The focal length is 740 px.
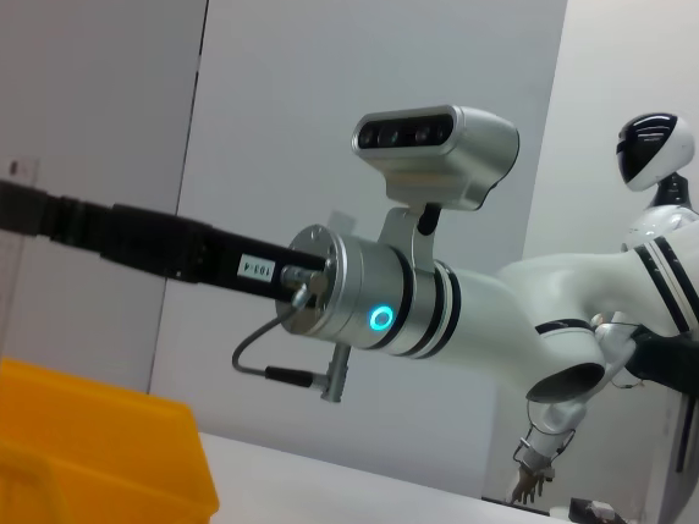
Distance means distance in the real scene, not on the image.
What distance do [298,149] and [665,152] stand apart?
4.616 ft

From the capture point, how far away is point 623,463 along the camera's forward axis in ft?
8.084

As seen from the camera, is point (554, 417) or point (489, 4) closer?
point (489, 4)

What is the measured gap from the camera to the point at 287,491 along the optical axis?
2.351 ft

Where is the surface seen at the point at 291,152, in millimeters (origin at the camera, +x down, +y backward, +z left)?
(-126, -849, 66)

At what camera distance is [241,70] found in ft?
2.805

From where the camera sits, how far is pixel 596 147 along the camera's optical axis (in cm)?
245.3

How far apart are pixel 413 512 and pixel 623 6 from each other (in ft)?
7.033

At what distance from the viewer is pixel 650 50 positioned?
2386 mm

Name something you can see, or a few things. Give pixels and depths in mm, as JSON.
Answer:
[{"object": "yellow bin", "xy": [77, 473], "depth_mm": 532}]

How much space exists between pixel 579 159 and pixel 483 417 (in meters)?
1.829

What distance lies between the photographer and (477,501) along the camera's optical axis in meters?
0.771

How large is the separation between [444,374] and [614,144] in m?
1.851

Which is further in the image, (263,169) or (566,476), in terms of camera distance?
(566,476)

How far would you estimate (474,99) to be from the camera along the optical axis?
32.01 inches

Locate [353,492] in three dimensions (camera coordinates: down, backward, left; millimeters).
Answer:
(229, -742, -4)

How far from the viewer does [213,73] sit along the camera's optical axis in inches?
33.87

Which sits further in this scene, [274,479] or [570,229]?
[570,229]
